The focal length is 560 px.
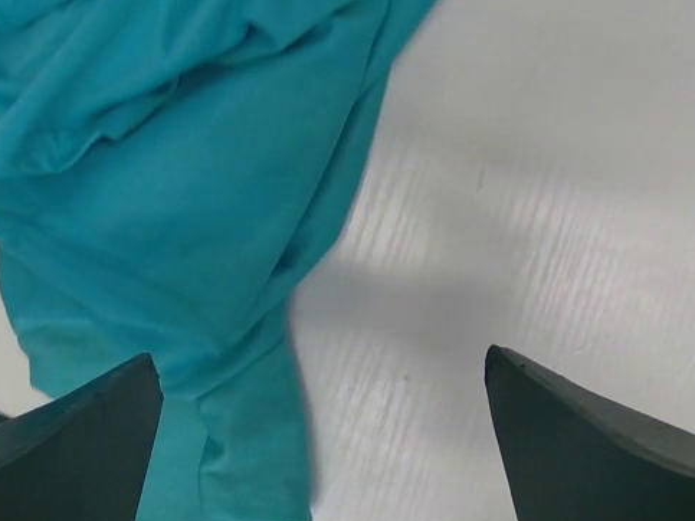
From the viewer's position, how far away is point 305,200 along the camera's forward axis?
0.21 metres

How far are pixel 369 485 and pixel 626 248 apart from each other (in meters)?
0.14

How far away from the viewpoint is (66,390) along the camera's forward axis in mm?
236

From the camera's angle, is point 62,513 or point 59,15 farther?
point 59,15

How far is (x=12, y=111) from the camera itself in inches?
8.36

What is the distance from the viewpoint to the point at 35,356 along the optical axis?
23.9 centimetres

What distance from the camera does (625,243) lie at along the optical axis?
209mm

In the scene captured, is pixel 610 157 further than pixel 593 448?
Yes

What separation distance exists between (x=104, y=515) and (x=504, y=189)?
0.561 ft

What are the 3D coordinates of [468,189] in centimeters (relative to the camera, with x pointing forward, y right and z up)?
(21.8, 4.5, 2.7)

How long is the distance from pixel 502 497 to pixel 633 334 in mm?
81

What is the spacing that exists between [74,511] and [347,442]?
0.492 feet

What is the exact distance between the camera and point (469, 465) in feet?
0.74

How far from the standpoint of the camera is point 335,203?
0.22 m

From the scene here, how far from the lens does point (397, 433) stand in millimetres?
229

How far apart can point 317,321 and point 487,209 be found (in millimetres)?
80

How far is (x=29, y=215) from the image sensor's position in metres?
0.23

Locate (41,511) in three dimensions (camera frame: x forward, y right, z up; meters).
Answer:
(0.083, -0.048, -0.039)

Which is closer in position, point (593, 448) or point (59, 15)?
point (593, 448)

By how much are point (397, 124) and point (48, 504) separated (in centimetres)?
17.8

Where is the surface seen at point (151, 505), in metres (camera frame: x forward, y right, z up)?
(0.248, -0.090, -0.113)
